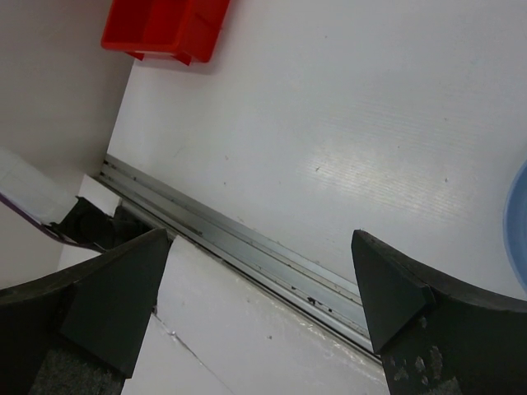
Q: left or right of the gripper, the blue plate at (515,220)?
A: right
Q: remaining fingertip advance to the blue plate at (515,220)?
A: 75 millimetres
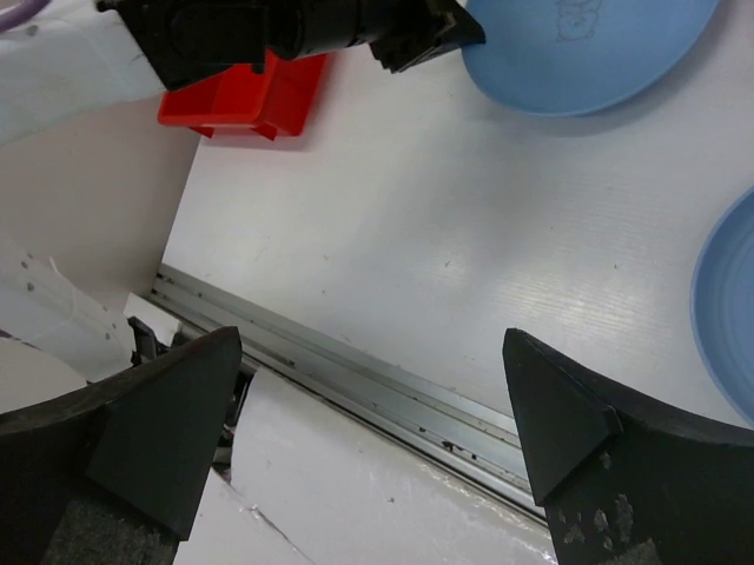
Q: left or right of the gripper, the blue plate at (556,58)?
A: right
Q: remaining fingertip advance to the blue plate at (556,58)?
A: 325 millimetres
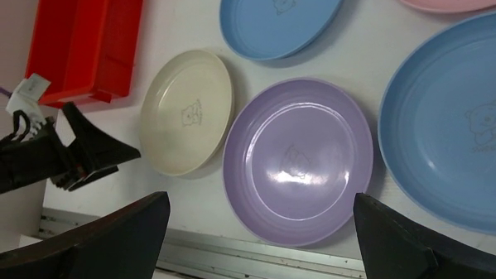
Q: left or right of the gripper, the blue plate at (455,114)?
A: right
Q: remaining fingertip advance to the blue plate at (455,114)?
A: 153 millimetres
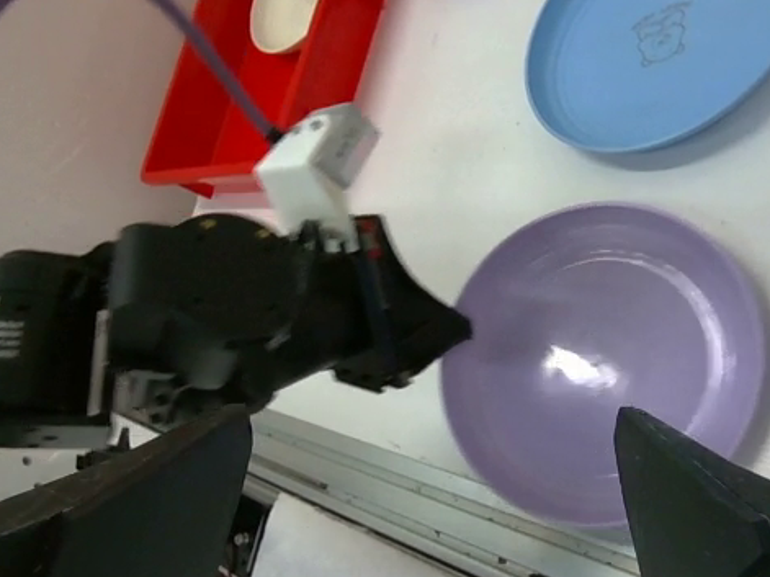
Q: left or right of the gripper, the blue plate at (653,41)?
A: right
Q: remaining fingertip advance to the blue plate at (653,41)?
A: 365 millimetres
